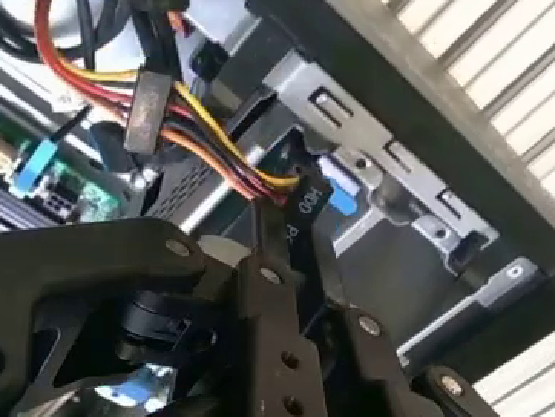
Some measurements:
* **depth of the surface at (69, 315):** 0.089 metres
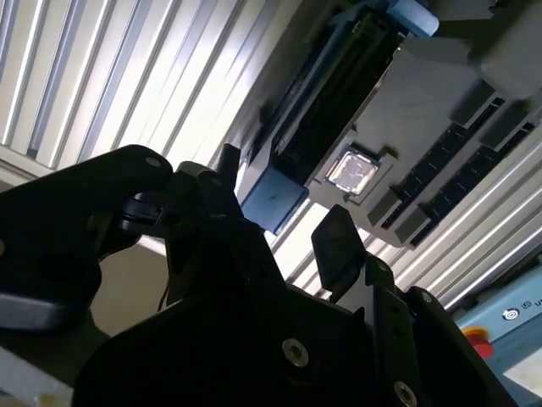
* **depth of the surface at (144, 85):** 0.270 metres
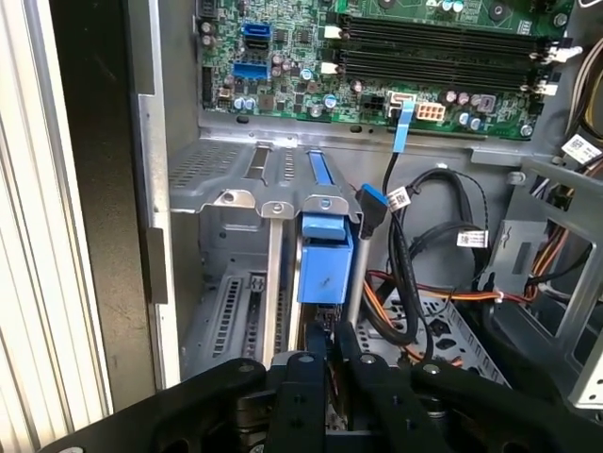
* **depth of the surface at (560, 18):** 0.247 metres
